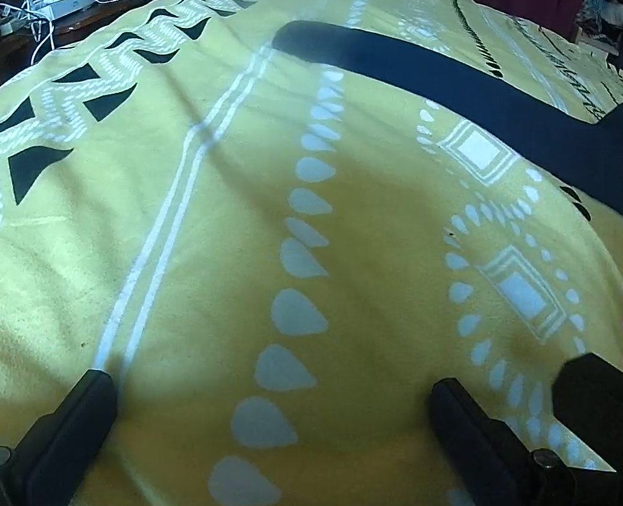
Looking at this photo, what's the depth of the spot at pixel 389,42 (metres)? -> Approximately 0.313 metres
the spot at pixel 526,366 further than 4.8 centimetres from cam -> Yes
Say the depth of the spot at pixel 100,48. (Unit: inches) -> Approximately 10.3 inches
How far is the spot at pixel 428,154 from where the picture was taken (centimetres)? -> Approximately 19.5 centimetres
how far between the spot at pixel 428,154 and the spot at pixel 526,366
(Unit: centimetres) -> Approximately 12.3 centimetres
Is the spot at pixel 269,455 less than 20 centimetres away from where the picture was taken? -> Yes
